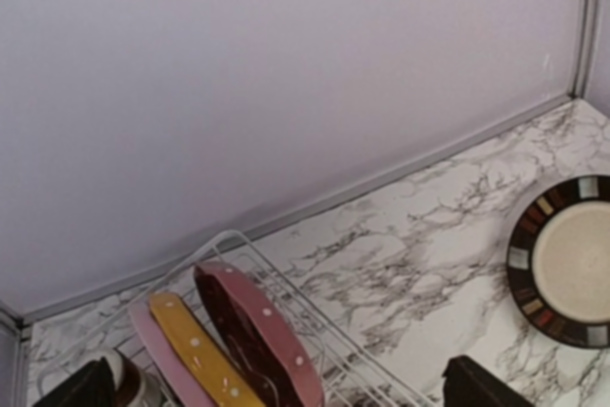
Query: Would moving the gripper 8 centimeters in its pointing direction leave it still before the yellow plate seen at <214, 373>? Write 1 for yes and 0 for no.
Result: 1
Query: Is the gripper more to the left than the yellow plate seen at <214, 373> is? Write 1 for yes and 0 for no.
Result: 0
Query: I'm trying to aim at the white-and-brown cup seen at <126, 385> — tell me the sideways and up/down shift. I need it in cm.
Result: left: 15.7 and down: 25.4
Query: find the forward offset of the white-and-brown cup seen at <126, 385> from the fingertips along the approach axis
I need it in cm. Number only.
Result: 17.7
